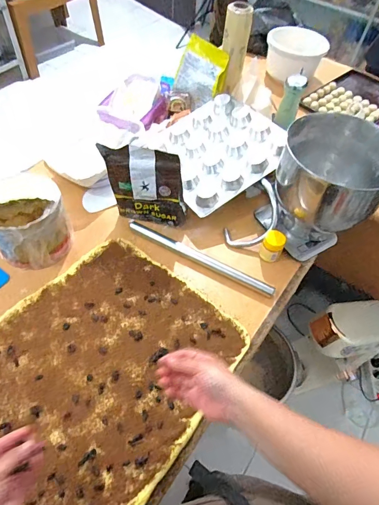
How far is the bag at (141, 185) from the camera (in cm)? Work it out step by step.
Edges: (96, 144), (184, 221)
Actual size ≈ 25.2 cm
Size in the image = √((184 − 96)² + (221 − 144)²) = 117 px
Focal length ≈ 350 px
Depth = focal length × actual size ÷ size in the image = 350 × 25.2 ÷ 117 = 75.4 cm
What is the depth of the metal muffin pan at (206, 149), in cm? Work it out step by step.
Edges: (183, 200), (285, 131)
Actual size ≈ 30.9 cm
Size in the image = √((285 − 183)² + (200 − 131)²) = 123 px
Depth = focal length × actual size ÷ size in the image = 350 × 30.9 ÷ 123 = 87.9 cm
